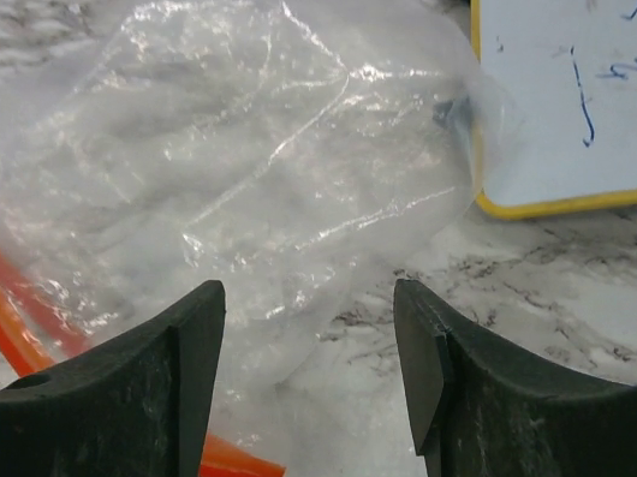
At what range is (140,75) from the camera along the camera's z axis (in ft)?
1.071

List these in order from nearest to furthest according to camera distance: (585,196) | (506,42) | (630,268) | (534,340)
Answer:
1. (585,196)
2. (534,340)
3. (630,268)
4. (506,42)

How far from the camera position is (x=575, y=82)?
272mm

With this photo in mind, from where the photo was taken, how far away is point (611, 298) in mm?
273

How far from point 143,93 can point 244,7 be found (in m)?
0.112

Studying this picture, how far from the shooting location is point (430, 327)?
102 mm

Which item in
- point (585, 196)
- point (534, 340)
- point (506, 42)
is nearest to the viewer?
point (585, 196)

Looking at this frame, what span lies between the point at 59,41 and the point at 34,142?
0.296 ft

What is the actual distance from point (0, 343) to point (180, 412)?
0.522 feet

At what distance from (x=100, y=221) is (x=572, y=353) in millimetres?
276

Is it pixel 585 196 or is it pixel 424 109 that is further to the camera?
pixel 424 109

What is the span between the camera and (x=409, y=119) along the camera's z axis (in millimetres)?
325

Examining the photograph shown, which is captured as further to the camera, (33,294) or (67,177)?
(67,177)

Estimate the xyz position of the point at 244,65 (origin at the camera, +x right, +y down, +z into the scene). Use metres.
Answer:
(-0.053, -0.124, 0.337)

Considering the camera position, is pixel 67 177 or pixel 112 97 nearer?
pixel 67 177

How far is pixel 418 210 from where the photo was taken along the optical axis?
0.292 m

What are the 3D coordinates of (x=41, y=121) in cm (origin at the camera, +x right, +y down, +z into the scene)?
(-17.7, -7.5, 30.3)

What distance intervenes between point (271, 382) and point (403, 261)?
10.1cm

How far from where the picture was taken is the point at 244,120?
1.032 ft

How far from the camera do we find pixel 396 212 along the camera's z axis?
290mm

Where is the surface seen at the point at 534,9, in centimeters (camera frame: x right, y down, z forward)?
(14.7, -15.7, 31.4)

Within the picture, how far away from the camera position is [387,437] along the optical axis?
0.759 ft
